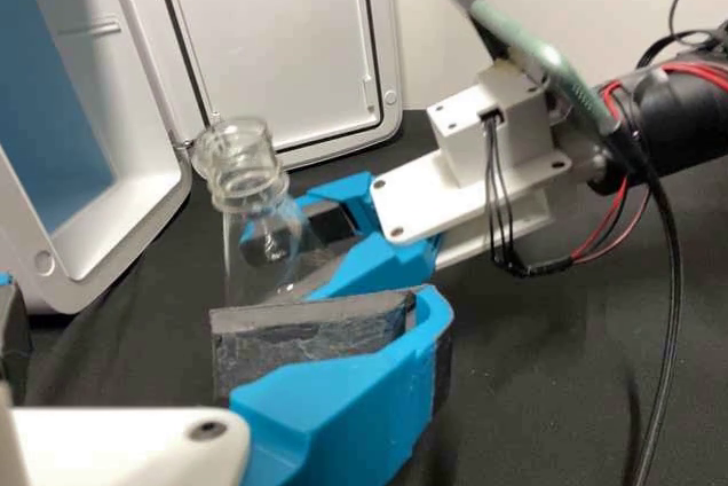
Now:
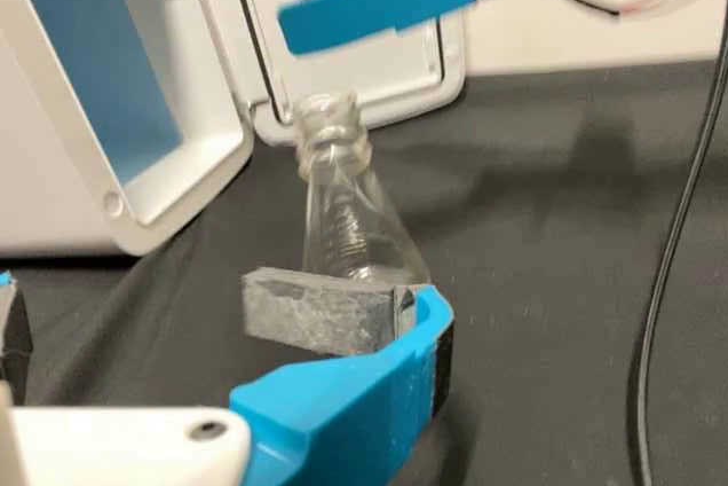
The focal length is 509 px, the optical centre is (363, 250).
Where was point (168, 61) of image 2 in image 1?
[99, 99]
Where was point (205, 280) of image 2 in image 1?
[147, 339]
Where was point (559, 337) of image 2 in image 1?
[504, 396]
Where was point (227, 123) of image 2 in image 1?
[163, 161]
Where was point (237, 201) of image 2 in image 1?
[177, 246]
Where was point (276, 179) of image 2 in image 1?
[218, 221]
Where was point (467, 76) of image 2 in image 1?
[405, 112]
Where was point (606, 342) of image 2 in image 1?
[547, 400]
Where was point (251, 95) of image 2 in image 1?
[188, 133]
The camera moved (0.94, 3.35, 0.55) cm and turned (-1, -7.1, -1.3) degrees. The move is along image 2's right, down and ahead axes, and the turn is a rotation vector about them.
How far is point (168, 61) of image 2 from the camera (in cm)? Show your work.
In image 1: (99, 99)
Lens distortion: small
With the camera's turn undone = (99, 99) rotated by (1, 7.1, 1.3) degrees = (177, 93)
Shift in y = 93 - 61 = 32 px
Pixels from centre = 93 - 250 = -157 px
Depth = (focal length × move down - pixels from centre × move ahead) / shift = (509 × 3.35 - (-157) × 0.55) / 32 = (1705.15 - (-86.35)) / 32 = 1791.5 / 32 = 56.0 cm
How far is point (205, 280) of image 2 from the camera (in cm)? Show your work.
In image 1: (147, 339)
Lens distortion: small
With the camera's turn undone = (147, 339) rotated by (1, 7.1, 1.3) degrees = (217, 322)
Shift in y = 322 - 280 = 42 px
Pixels from centre = 322 - 250 = 72 px
Depth = (focal length × move down - pixels from centre × move ahead) / shift = (509 × 3.35 - 72 × 0.55) / 42 = (1705.15 - 39.6) / 42 = 1665.55 / 42 = 39.7 cm
